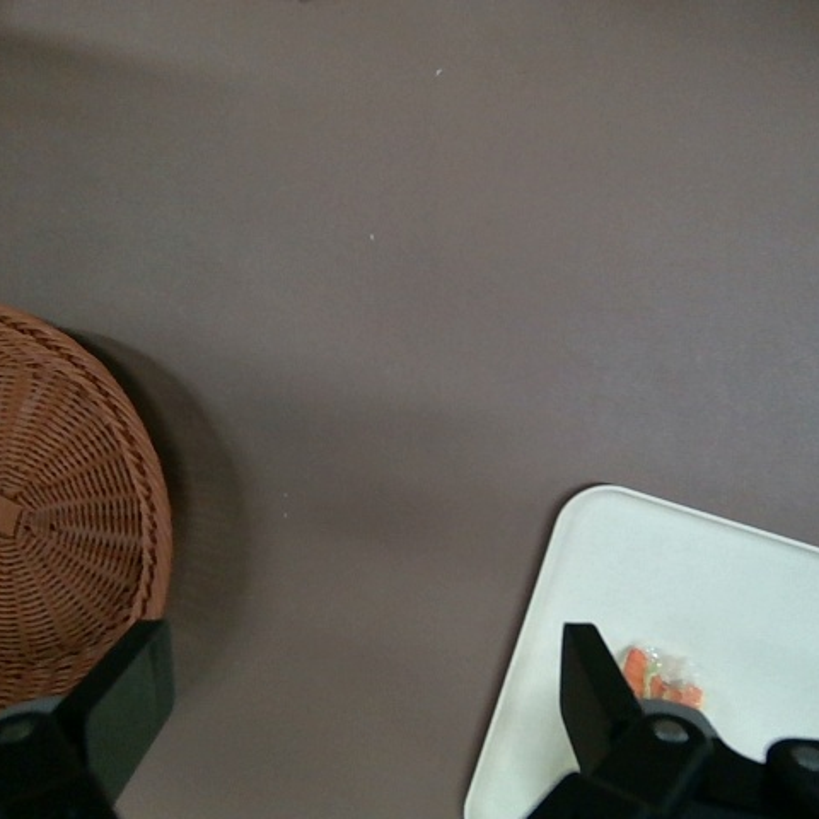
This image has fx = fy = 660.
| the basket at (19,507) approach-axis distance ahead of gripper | 29.5 centimeters |
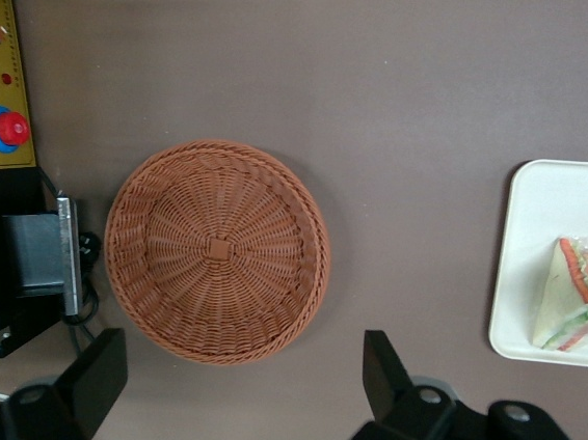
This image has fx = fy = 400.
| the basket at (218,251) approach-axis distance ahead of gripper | 37.4 centimeters |
